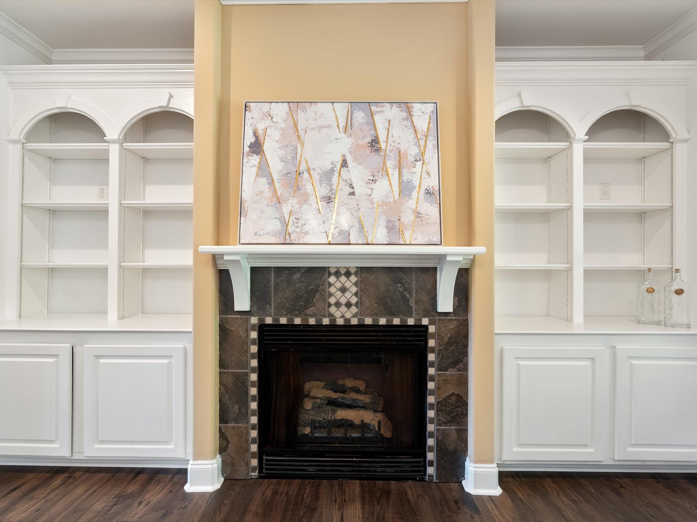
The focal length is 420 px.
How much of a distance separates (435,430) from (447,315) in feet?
2.07

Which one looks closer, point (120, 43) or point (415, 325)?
point (415, 325)

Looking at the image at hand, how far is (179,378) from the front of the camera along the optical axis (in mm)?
2352

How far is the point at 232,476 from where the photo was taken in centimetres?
233

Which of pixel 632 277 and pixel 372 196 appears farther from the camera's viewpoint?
pixel 632 277

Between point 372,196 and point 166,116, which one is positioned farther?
point 166,116

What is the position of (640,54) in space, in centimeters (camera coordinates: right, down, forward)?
(206, -146, 301)

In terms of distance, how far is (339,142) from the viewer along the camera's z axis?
2312mm

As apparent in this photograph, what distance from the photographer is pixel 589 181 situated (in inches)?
116

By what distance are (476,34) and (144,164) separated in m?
2.31

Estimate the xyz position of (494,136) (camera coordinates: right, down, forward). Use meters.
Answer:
(0.80, -0.68, 2.32)

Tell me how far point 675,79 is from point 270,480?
3.41 m

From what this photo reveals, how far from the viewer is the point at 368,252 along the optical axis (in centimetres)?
211

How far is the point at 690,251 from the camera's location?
2.64 metres

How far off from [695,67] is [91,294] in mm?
4224

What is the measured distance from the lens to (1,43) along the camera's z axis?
106 inches

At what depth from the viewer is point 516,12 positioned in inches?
102

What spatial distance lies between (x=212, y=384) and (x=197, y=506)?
1.91 feet

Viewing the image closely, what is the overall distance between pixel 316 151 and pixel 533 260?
1.70m

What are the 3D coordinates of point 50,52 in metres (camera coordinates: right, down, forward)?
(-2.14, -1.50, 3.04)

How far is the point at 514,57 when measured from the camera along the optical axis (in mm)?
2997
